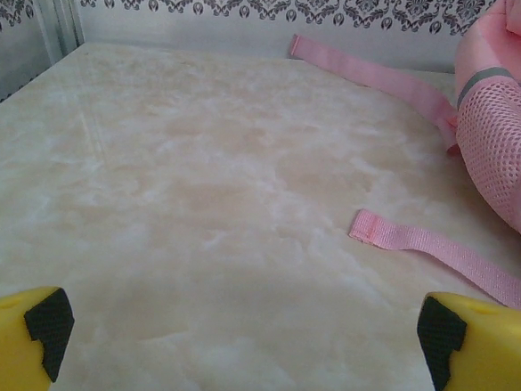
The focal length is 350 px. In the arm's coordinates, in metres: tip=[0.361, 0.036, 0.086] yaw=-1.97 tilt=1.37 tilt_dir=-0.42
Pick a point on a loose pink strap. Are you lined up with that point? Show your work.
Loose pink strap: at (443, 252)
Going straight down, the gripper lands: below the image
Offset right in the image ≈ 0.125 m
Offset up in the image ≈ 0.086 m
Image right, in the arm's axes = (cos(yaw), sin(yaw)) = (cos(-1.97), sin(-1.97)) = (-0.389, -0.921)
Image up, in the arm's axes = (-sin(yaw), cos(yaw)) = (0.921, -0.389)
Move = offset right * image right + offset up * image up = 0.125 * (-0.389, -0.921) + 0.086 * (0.921, -0.389) = (0.031, -0.149) m
New position = tip + move = (0.361, 0.036) + (0.031, -0.149) = (0.392, -0.113) m
Length of the move = sqrt(0.031^2 + (-0.149)^2) = 0.152 m
Lined up (within 0.02 m)? 0.152 >= 0.02, so no
